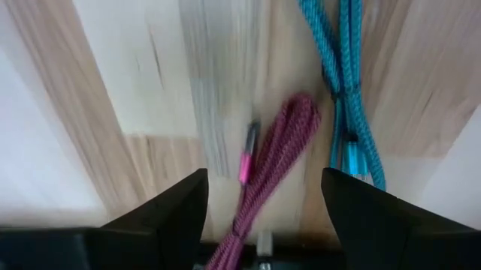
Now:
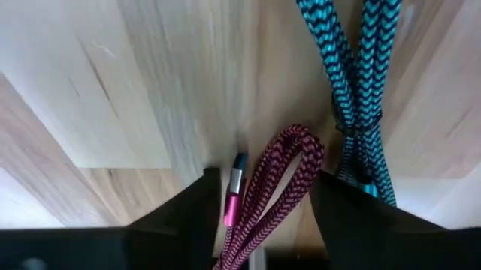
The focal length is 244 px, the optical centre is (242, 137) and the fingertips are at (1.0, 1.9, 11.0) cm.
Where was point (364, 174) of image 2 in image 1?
[348, 133]
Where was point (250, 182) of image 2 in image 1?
[262, 147]
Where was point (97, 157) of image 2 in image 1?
[141, 125]
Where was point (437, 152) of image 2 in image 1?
[415, 130]
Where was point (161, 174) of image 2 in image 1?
[189, 144]
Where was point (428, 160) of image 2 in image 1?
[409, 138]
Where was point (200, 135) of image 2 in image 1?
[223, 107]
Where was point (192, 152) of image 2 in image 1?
[215, 122]
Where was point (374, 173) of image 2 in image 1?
[357, 134]
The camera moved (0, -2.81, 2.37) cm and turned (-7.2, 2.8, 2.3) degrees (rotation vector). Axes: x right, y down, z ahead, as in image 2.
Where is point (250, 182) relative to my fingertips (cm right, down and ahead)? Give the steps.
In image 1: (262, 147)
Lens distortion: small
Corrected for the turn = (262, 147) rotated by (7.2, -2.8, -2.3) degrees = (250, 116)
Parallax in y = 116 - 182 = -66 px
Pixels from centre = 116 - 137 = -21 px
Depth = (focal length × move down - pixels from centre × move ahead) / parallax = (244 × (-2.81) - (-21) × 2.37) / (-66) = (-685.64 - (-49.77)) / (-66) = -635.87 / (-66) = 9.6 cm
Right of the camera = (x - centre x) × depth / focal length = (250 - 242) × 9.6 / 244 = 0.3 cm
Down from the camera = (y - centre y) × depth / focal length = (182 - 137) × 9.6 / 244 = 1.8 cm
From the fingertips = (right, down, depth) - fingertips = (0.3, 1.8, 9.6) - (1.0, 1.9, 11.0) = (-0.7, -0.1, -1.4) cm
Between the fingers? yes
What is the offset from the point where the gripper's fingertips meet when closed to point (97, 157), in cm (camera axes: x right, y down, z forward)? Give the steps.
In image 1: (141, 125)
Lens distortion: small
Corrected for the turn = (141, 125) rotated by (7.2, -2.8, -2.3) degrees = (124, 98)
Parallax in y = 98 - 157 = -59 px
Pixels from centre = 98 - 137 = -39 px
Depth = (focal length × move down - pixels from centre × move ahead) / parallax = (244 × (-2.81) - (-39) × 2.37) / (-59) = (-685.64 - (-92.43)) / (-59) = -593.21 / (-59) = 10.1 cm
Right of the camera = (x - centre x) × depth / focal length = (97 - 242) × 10.1 / 244 = -6.0 cm
Down from the camera = (y - centre y) × depth / focal length = (157 - 137) × 10.1 / 244 = 0.8 cm
From the fingertips = (right, down, depth) - fingertips = (-6.0, 0.8, 10.1) - (1.0, 1.9, 11.0) = (-7.0, -1.1, -0.9) cm
Between the fingers? no
